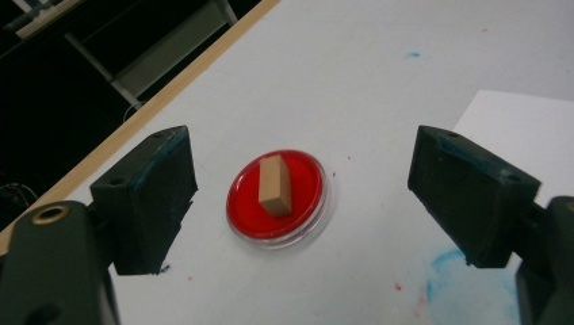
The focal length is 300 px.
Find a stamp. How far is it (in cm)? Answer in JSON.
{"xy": [274, 186], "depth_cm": 18.8}
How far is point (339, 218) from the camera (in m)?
0.198
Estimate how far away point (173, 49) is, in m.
1.642
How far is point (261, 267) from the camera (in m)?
0.198
